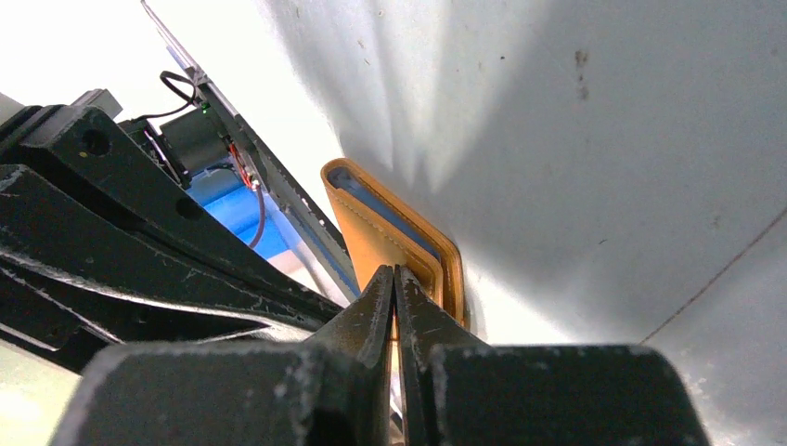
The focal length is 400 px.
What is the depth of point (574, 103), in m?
0.063
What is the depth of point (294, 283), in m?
0.149
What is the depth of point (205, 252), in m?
0.137
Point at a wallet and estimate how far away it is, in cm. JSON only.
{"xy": [392, 239], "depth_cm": 14.3}
